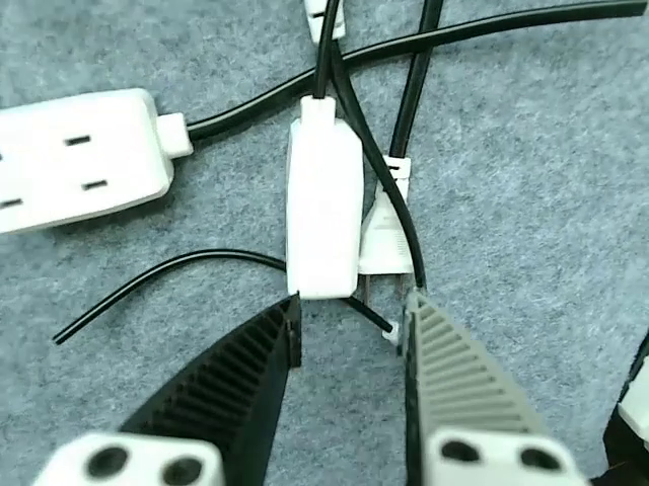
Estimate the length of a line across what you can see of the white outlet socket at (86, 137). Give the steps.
Physical span ≈ 3.1 cm
Opposite edges: (78, 95), (101, 215)
Apparent span = √((101 − 78)² + (215 − 95)²) = 122 px
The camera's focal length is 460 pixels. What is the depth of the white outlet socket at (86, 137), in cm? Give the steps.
Distance = focal length × physical span / apparent span = 460 × 3.1 / 122 = 11.7 cm
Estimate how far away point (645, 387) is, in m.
0.212
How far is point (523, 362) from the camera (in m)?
0.202
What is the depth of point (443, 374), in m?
0.096
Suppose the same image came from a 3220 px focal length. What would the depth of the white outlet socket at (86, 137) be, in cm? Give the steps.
Distance = focal length × physical span / apparent span = 3220 × 3.1 / 122 = 81.8 cm
